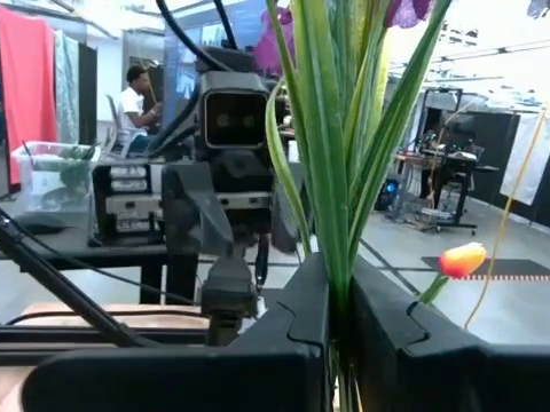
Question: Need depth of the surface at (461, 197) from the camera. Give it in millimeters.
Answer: 4648 millimeters.

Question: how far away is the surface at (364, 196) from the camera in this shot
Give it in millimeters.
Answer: 101 millimeters.

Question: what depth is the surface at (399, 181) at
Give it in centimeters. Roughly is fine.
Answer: 499 centimeters.

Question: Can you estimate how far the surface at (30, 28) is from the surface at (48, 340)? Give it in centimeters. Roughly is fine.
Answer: 444 centimeters.

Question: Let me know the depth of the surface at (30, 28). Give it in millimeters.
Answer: 3946 millimeters.

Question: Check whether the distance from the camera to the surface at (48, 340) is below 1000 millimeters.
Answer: Yes.

